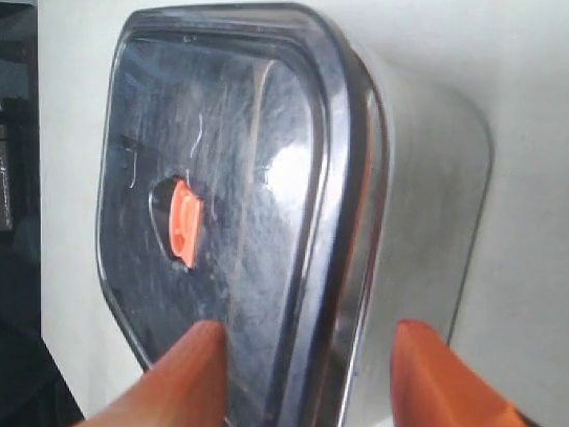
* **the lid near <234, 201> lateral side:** Left.
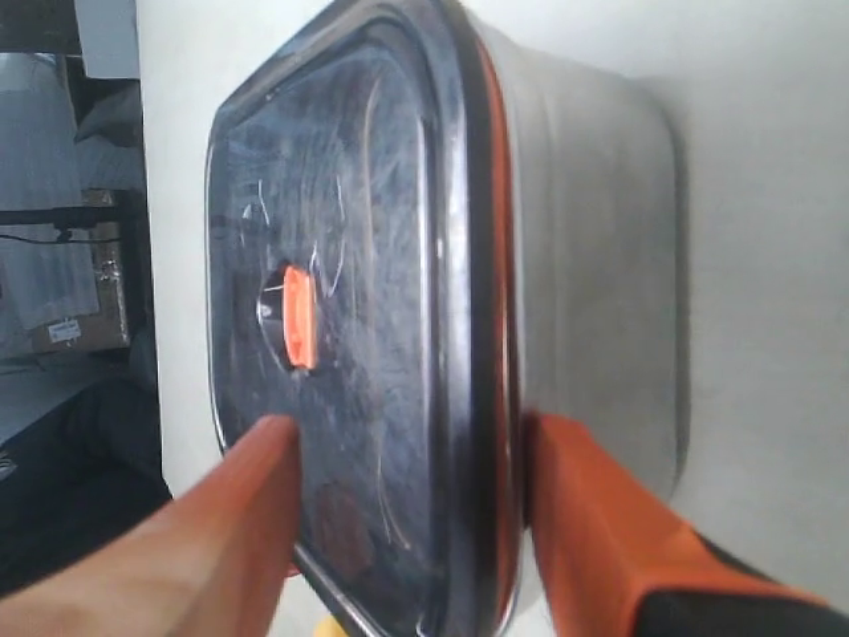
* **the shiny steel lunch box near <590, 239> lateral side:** Right.
